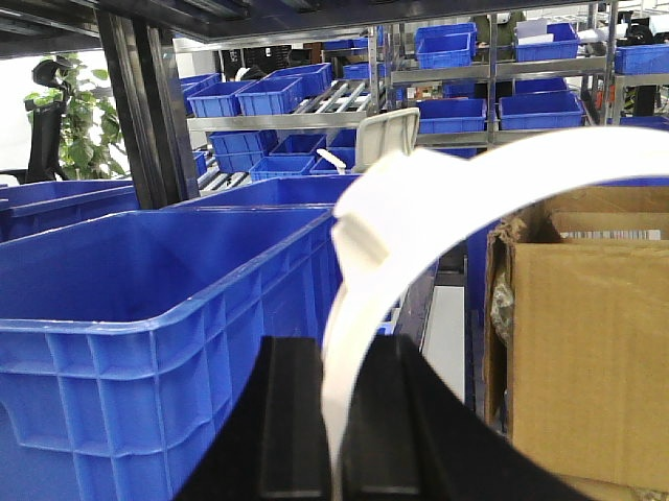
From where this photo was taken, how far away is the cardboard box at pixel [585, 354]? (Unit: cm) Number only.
32.7
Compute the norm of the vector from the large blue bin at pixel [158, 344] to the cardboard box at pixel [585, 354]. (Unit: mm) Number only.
259
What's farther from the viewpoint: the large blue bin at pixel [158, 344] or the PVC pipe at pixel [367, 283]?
large blue bin
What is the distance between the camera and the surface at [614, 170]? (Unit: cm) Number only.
9.0
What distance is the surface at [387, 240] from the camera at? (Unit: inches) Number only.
3.7
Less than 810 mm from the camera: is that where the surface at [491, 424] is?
yep
